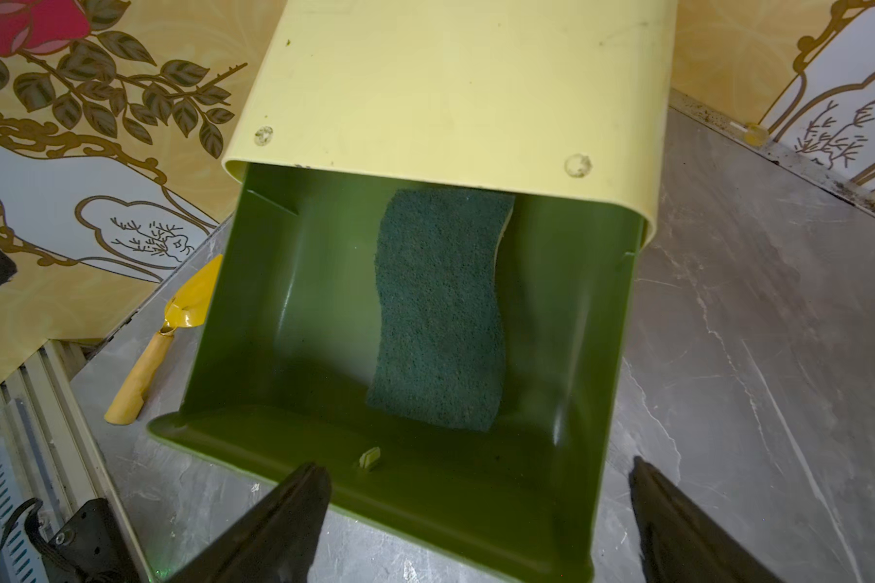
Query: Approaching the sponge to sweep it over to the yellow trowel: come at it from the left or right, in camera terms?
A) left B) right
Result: B)
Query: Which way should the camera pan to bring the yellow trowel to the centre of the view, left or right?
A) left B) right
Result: A)
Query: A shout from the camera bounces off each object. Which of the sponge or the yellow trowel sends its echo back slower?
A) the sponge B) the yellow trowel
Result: B)
